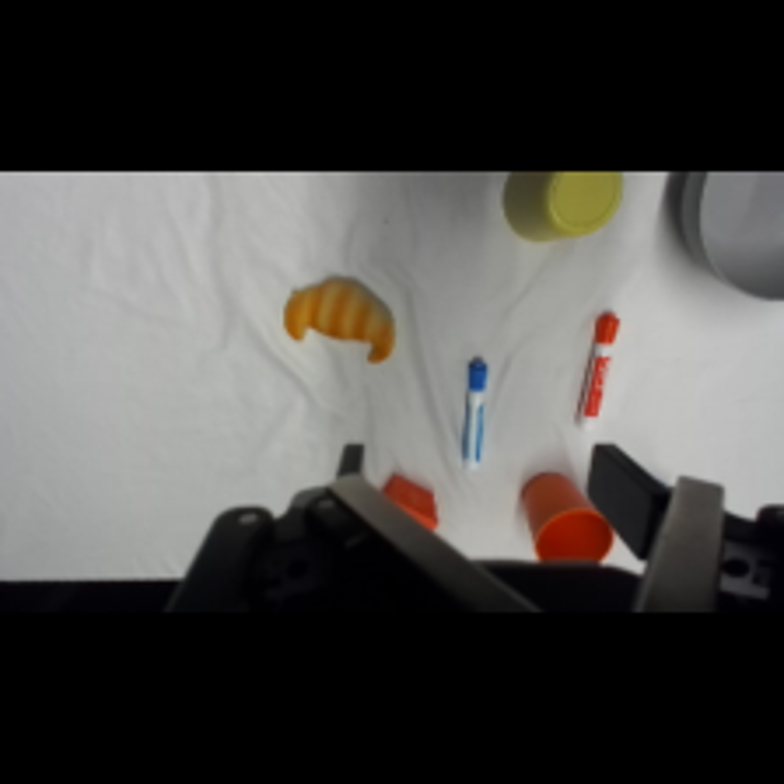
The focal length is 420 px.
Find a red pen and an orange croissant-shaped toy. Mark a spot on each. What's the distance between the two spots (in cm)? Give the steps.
Red pen: at (607, 323), depth ≈ 42.4 cm
Orange croissant-shaped toy: at (341, 309), depth ≈ 39.6 cm
Gap across the image ≈ 26.3 cm
Depth gap = 42.4 - 39.6 = 2.8 cm
Straight-line distance = sqrt(gap across the image^2 + depth gap^2) = sqrt(26.3^2 + 2.8^2) = 26.4 cm
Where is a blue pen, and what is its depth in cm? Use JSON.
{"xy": [477, 372], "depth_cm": 44.1}
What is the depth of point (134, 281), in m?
0.408
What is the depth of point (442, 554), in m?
0.082
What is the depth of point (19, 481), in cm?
49.2
